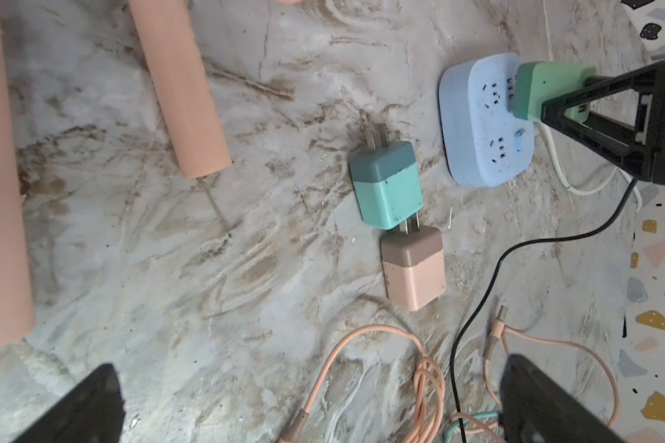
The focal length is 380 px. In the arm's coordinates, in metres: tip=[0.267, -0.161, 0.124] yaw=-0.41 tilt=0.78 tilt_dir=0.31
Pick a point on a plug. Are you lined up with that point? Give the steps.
Plug: pixel (414, 257)
Going straight down, the gripper lands at: (169, 279)
Gap right in the picture: about 0.152 m
Gap up in the picture: about -0.005 m, ignoring height (the point only appears above the landing spot because of the viewpoint)
Picture right, in the arm's axes = (cos(yaw), sin(yaw)) = (cos(-0.41), sin(-0.41)) = (0.917, -0.399)
Picture up, in the arm's axes = (-sin(yaw), cos(yaw)) = (0.399, 0.917)
Move = gap right * picture right + gap up * picture up = 0.152 * (0.917, -0.399) + (-0.005) * (0.399, 0.917) = (0.137, -0.065) m
Goal = tip + move = (0.267, -0.161) + (0.137, -0.065) = (0.404, -0.226) m
Distance to move = sqrt(0.137^2 + (-0.065)^2) = 0.152 m
Lined up (within 0.02 m)? 0.152 >= 0.02, so no
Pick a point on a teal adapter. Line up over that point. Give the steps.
Teal adapter: pixel (384, 169)
Going straight down, the gripper lands at: (169, 279)
Gap right in the picture: about 0.122 m
Gap up in the picture: about 0.051 m
Picture right, in the arm's axes = (cos(yaw), sin(yaw)) = (cos(-0.41), sin(-0.41)) = (0.917, -0.399)
Picture up, in the arm's axes = (-sin(yaw), cos(yaw)) = (0.399, 0.917)
Move = gap right * picture right + gap up * picture up = 0.122 * (0.917, -0.399) + 0.051 * (0.399, 0.917) = (0.132, -0.002) m
Goal = tip + move = (0.267, -0.161) + (0.132, -0.002) = (0.399, -0.163) m
Distance to move = sqrt(0.132^2 + (-0.002)^2) = 0.132 m
Lined up to begin with (within 0.02 m)? 0.132 >= 0.02, so no
